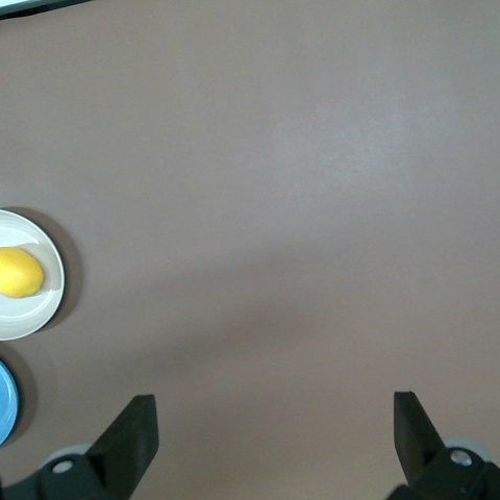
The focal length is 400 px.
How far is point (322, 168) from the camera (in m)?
0.601
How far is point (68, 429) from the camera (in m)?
0.631
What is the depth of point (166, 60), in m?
0.581
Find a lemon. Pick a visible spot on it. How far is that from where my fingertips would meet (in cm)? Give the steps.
Where the fingertips would meet: at (276, 398), depth ≈ 16.4 cm
Lemon: at (13, 271), depth ≈ 54.9 cm
Forward = object depth - fingertip depth = 54.9 - 16.4 = 38.5 cm
Right of the fingertips ≈ -38.9 cm
Down from the fingertips ≈ -3.3 cm
Straight-line distance = sqrt(forward^2 + right^2 + down^2) = sqrt(38.5^2 + (-38.9)^2 + (-3.3)^2) = 54.8 cm
